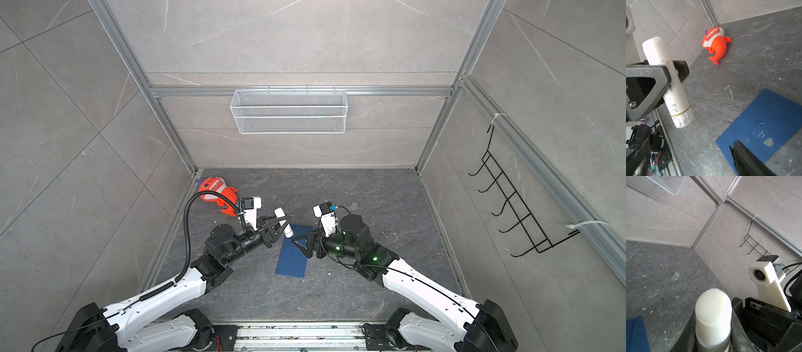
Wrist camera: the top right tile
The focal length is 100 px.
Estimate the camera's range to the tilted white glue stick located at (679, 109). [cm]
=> 10.0 centimetres.
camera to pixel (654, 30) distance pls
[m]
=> 0.520 metres.
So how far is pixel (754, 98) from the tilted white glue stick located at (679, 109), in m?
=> 0.290 metres.
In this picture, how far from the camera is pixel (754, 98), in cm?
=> 34.4 centimetres.
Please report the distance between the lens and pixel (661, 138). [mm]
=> 413 millimetres.
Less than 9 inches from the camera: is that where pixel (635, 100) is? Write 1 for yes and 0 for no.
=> 1
